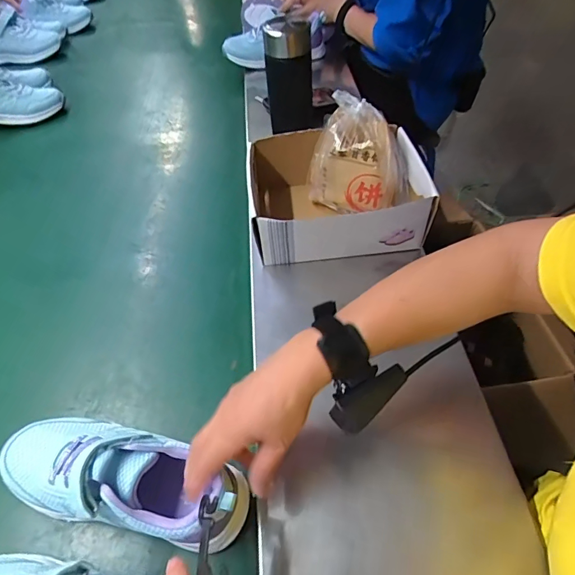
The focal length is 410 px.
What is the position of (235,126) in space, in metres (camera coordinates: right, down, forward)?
(-0.106, -0.329, 0.843)

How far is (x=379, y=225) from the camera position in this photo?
52.3 cm

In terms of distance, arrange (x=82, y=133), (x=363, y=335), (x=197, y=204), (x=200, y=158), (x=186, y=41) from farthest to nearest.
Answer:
1. (x=186, y=41)
2. (x=82, y=133)
3. (x=200, y=158)
4. (x=197, y=204)
5. (x=363, y=335)

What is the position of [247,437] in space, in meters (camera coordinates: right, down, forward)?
(-0.031, 0.120, 0.328)

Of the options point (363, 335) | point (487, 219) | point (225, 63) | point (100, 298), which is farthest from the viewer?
point (487, 219)

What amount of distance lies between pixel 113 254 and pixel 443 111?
3.069 ft

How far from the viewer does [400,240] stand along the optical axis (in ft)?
1.810

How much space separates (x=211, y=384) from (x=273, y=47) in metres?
0.434

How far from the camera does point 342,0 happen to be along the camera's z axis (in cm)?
102.4

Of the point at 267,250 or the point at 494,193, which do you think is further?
the point at 494,193

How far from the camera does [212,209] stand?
657 mm

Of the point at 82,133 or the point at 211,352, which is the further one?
the point at 82,133

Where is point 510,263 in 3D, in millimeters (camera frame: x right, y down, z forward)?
(177, -19, 327)

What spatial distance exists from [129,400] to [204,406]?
87 millimetres

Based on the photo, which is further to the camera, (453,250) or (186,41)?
(186,41)

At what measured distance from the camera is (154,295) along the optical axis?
572 mm

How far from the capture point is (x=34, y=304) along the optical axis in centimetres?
58.8

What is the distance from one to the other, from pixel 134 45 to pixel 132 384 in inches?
44.32

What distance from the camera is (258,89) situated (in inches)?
36.49

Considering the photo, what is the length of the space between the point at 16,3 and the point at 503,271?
1611 millimetres

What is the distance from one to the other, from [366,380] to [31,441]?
1.071 ft

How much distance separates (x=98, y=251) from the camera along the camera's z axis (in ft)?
2.113

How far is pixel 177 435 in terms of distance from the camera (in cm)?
45.1
